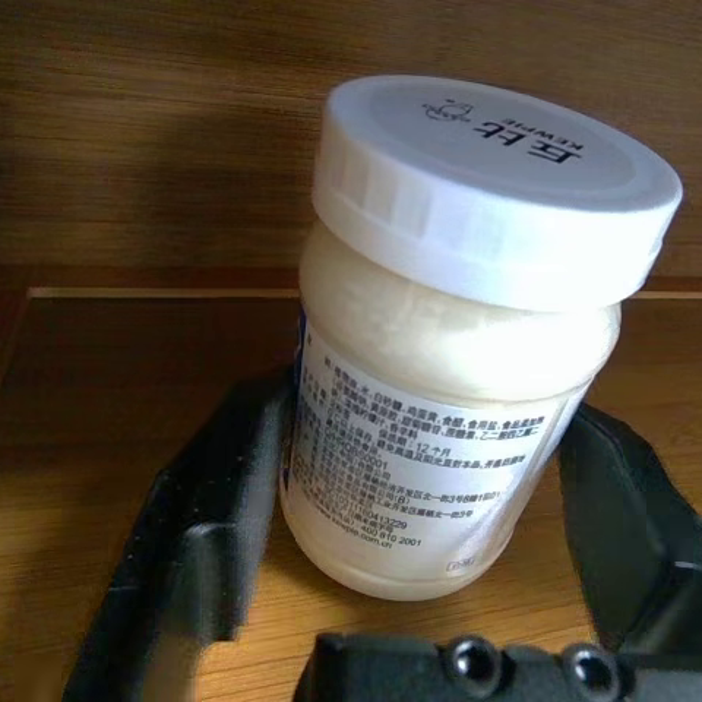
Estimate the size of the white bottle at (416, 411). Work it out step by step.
Physical size ≈ 9.4 cm
Edges: (357, 590), (522, 96)
Apparent size = √((522 - 357)² + (590 - 96)²) = 521 px
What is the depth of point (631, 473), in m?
0.085
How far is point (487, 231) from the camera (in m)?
0.065
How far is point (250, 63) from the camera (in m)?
0.145
